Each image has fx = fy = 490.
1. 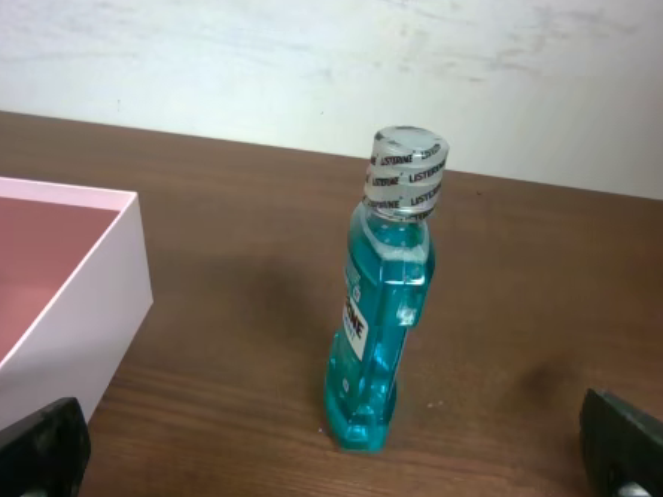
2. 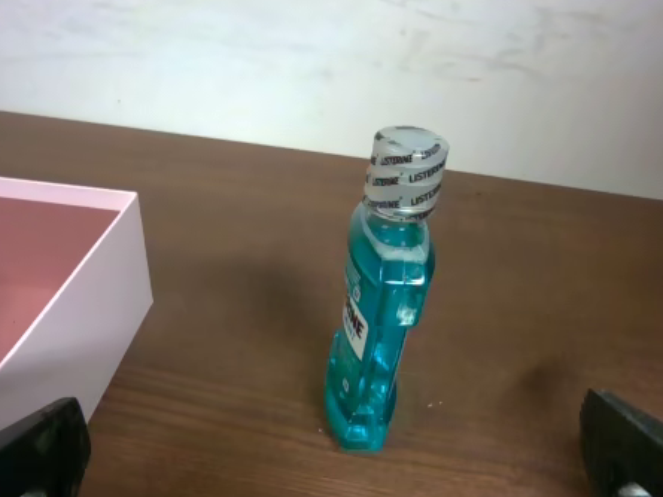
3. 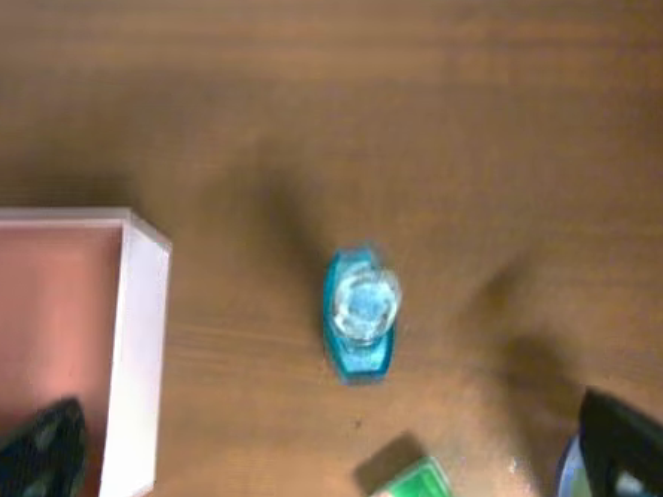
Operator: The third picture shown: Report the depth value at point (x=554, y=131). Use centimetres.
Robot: Around 44.8 centimeters.
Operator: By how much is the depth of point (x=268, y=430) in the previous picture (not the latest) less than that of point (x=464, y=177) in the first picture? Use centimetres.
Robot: 33.1 centimeters.
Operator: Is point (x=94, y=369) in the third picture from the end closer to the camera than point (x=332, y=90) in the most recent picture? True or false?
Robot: True.
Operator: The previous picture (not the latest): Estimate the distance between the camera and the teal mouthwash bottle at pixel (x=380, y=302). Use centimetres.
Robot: Around 21.2 centimeters.
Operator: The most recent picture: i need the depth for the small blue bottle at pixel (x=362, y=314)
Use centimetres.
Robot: Around 22.6 centimeters.
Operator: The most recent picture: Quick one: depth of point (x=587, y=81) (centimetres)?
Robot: Around 46.1 centimeters.
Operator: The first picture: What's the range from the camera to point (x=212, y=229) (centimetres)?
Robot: Around 45.3 centimeters.
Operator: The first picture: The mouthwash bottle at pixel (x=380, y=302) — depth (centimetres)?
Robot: Around 21.2 centimeters.
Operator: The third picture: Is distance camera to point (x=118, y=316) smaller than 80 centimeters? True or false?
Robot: True.
